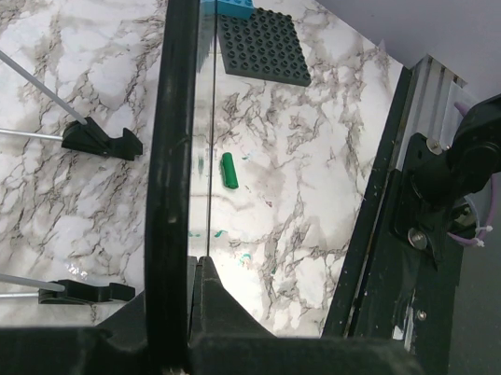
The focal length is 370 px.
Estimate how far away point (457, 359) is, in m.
0.417
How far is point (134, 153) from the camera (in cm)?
36.1
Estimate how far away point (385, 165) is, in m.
0.510
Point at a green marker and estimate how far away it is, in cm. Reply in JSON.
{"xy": [228, 171], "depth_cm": 39.8}
